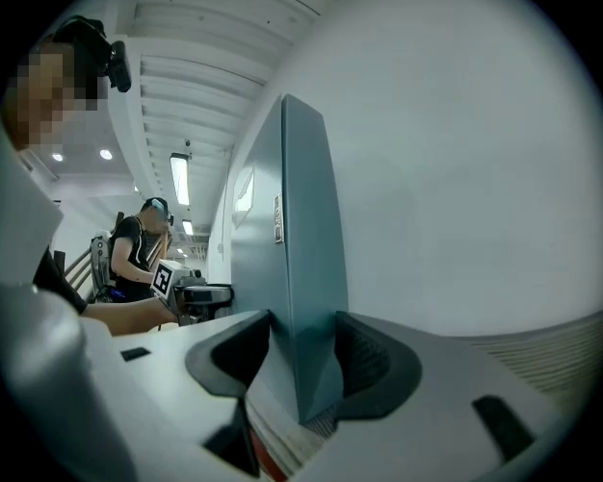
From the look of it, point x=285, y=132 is 104 mm from the camera.
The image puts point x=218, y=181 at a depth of 2159 mm.
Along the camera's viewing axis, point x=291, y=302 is 90 mm out.
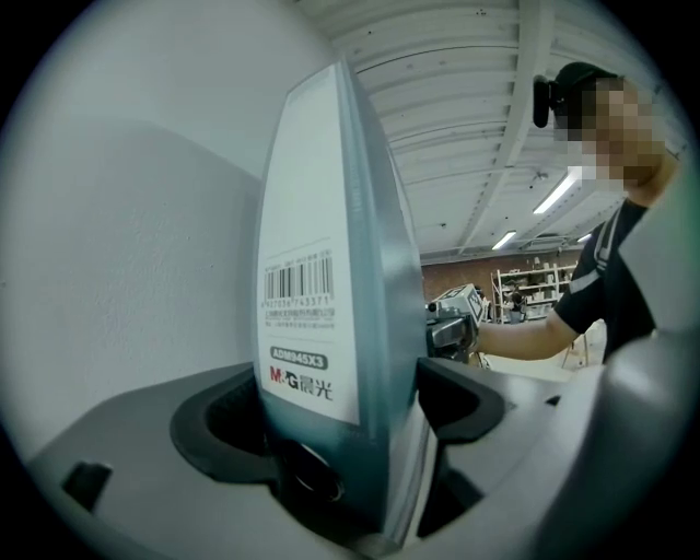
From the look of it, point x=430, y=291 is 4739 mm from the camera.
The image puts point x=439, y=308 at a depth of 287 mm.
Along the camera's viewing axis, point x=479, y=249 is 4150 mm out.
